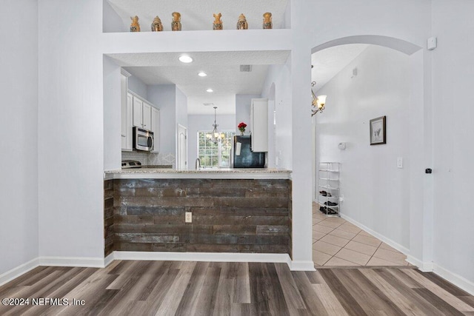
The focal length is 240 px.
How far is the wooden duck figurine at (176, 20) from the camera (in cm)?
253.1
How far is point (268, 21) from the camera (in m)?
2.51
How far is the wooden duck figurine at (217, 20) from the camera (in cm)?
249.6
